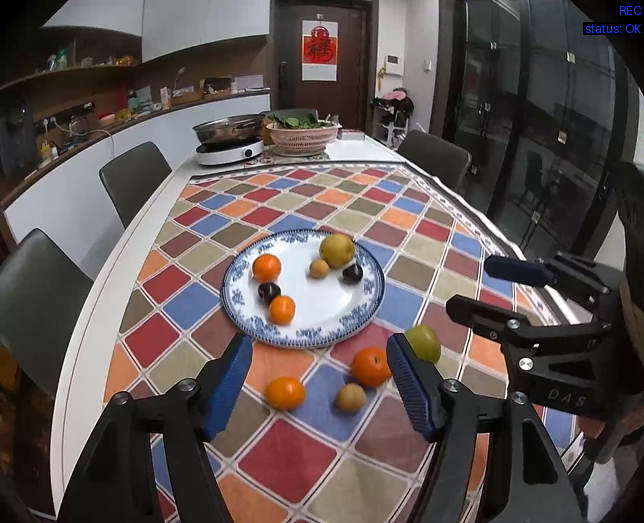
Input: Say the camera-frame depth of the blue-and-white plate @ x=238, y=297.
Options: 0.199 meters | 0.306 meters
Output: 0.306 meters
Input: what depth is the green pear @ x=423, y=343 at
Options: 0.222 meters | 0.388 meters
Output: 0.222 meters
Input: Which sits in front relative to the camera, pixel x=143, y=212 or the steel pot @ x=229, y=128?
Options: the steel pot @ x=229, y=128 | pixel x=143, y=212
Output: pixel x=143, y=212
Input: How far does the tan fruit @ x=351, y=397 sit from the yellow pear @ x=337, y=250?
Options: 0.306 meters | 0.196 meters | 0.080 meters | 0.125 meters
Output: 0.196 meters
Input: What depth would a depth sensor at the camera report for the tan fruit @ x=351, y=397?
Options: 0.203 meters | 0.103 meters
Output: 0.203 meters
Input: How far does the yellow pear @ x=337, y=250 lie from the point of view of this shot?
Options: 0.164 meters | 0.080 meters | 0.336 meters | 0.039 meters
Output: 0.336 meters
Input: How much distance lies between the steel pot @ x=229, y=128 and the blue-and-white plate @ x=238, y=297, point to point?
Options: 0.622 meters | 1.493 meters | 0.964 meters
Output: 0.622 meters
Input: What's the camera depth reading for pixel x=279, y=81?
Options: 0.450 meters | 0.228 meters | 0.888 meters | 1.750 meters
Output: 1.750 meters
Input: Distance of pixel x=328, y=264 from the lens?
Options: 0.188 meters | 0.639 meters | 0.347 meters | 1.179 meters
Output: 0.347 meters
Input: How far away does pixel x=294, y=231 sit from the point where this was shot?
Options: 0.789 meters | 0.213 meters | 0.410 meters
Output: 0.410 meters
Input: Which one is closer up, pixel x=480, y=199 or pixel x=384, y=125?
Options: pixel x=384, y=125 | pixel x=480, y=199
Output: pixel x=480, y=199
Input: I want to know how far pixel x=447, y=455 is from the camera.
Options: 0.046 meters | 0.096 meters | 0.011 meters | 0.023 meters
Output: 0.046 meters
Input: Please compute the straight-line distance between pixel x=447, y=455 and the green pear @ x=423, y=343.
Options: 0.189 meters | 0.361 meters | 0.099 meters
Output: 0.189 meters
